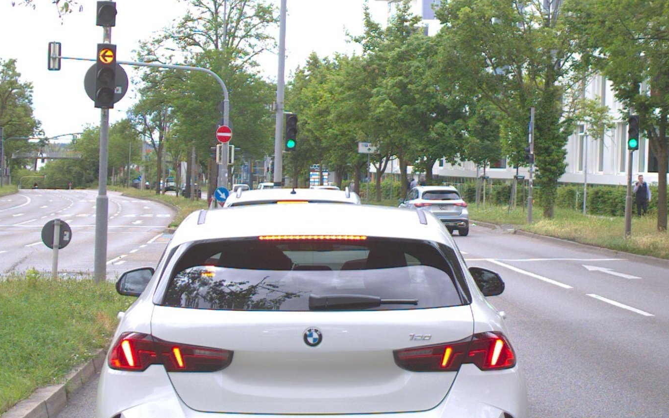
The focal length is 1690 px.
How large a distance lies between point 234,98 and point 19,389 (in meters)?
54.3

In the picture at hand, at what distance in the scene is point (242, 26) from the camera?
76.9 m

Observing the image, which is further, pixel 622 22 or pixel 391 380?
pixel 622 22

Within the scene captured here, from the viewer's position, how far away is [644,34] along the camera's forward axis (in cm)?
3865

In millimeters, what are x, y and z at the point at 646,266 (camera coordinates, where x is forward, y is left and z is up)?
(34402, -6372, -1162)

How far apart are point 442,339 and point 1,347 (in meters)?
7.45

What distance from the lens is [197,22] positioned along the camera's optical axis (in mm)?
79377

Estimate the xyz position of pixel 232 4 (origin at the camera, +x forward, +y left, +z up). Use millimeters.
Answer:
(78555, 4761, 9446)

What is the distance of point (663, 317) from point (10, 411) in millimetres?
12466

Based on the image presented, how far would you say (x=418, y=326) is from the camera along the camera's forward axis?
21.3ft

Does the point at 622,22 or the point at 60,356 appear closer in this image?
the point at 60,356

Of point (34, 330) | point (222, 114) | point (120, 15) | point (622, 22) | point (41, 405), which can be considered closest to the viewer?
point (41, 405)

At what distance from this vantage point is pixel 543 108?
64.3m

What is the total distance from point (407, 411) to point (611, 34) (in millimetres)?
33323

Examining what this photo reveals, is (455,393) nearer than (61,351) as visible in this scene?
Yes

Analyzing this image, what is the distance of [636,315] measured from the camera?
21.3 meters

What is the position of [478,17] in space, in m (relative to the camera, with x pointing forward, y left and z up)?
(62.88, -5.36, 7.08)

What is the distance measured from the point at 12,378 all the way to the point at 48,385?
0.41m

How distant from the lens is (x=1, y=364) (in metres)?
12.3

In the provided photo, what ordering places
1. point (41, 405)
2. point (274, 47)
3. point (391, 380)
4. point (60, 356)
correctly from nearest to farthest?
point (391, 380), point (41, 405), point (60, 356), point (274, 47)

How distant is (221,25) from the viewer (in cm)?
7608

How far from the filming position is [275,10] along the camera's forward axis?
77705mm

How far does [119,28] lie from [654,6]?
1928 centimetres
